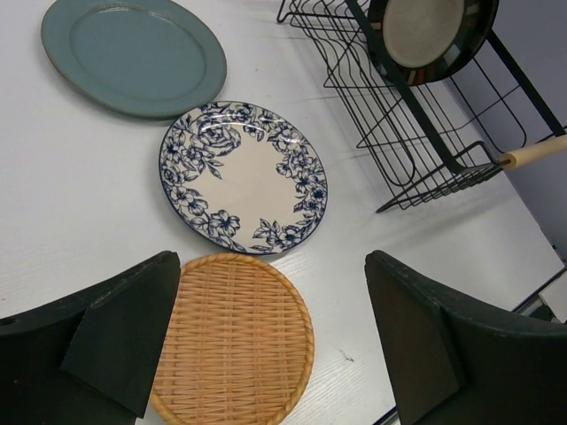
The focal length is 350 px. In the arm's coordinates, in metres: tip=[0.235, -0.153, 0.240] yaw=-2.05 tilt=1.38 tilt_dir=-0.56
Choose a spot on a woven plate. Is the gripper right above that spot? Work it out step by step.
Woven plate: pixel (236, 359)
Going straight down, the gripper lands at: (191, 333)
Gap right in the image: about 0.047 m
Gap up in the image: about -0.022 m
Image right, in the arm's axes = (cos(yaw), sin(yaw)) = (cos(-2.05), sin(-2.05)) = (-0.461, -0.887)
Image up, in the arm's axes = (-sin(yaw), cos(yaw)) = (0.887, -0.461)
Move = gap right * image right + gap up * image up = 0.047 * (-0.461, -0.887) + (-0.022) * (0.887, -0.461) = (-0.041, -0.032) m
Goal = tip + move = (0.235, -0.153) + (-0.041, -0.032) = (0.194, -0.185) m
Length of the move = sqrt((-0.041)^2 + (-0.032)^2) = 0.052 m
Lined up (within 0.02 m)? 0.052 >= 0.02, so no
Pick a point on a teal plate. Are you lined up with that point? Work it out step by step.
Teal plate: pixel (143, 57)
Going straight down, the gripper lands at: (191, 333)
Gap right in the image: about -0.104 m
Gap up in the image: about 0.341 m
Image right, in the arm's axes = (cos(yaw), sin(yaw)) = (cos(-2.05), sin(-2.05)) = (-0.461, -0.887)
Image up, in the arm's axes = (-sin(yaw), cos(yaw)) = (0.887, -0.461)
Move = gap right * image right + gap up * image up = -0.104 * (-0.461, -0.887) + 0.341 * (0.887, -0.461) = (0.350, -0.065) m
Goal = tip + move = (0.235, -0.153) + (0.350, -0.065) = (0.585, -0.218) m
Length of the move = sqrt(0.350^2 + (-0.065)^2) = 0.356 m
Lined up (within 0.02 m)? 0.356 >= 0.02, so no
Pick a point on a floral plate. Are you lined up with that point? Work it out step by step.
Floral plate: pixel (244, 181)
Going straight down, the gripper lands at: (191, 333)
Gap right in the image: about 0.045 m
Gap up in the image: about 0.188 m
Image right, in the arm's axes = (cos(yaw), sin(yaw)) = (cos(-2.05), sin(-2.05)) = (-0.461, -0.887)
Image up, in the arm's axes = (-sin(yaw), cos(yaw)) = (0.887, -0.461)
Move = gap right * image right + gap up * image up = 0.045 * (-0.461, -0.887) + 0.188 * (0.887, -0.461) = (0.146, -0.127) m
Goal = tip + move = (0.235, -0.153) + (0.146, -0.127) = (0.381, -0.280) m
Length of the move = sqrt(0.146^2 + (-0.127)^2) = 0.194 m
Lined up (within 0.02 m)? 0.194 >= 0.02, so no
